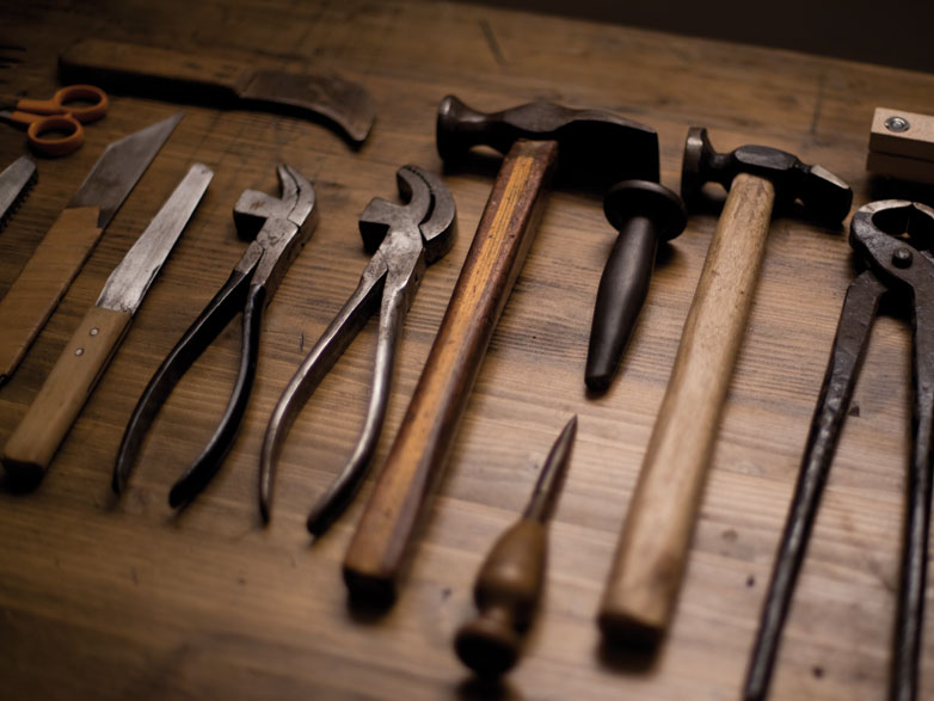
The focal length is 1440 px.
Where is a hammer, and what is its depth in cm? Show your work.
Position in the image: (702, 375)
Opposite edges: (624, 640), (770, 149)
Size in the image = √((770 − 624)² + (640 − 149)²) = 512 px
Real size ≈ 24.0 cm
Distance = focal length × real size / size in the image = 1440 × 24.0 / 512 = 67.5 cm
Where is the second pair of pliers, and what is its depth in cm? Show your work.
Position in the image: (398, 288)
Opposite edges: (265, 517), (430, 173)
Size in the image = √((430 − 265)² + (517 − 173)²) = 382 px
Real size ≈ 19.2 cm
Distance = focal length × real size / size in the image = 1440 × 19.2 / 382 = 72.4 cm
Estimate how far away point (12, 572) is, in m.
0.644
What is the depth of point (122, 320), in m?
0.722
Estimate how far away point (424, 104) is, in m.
0.871
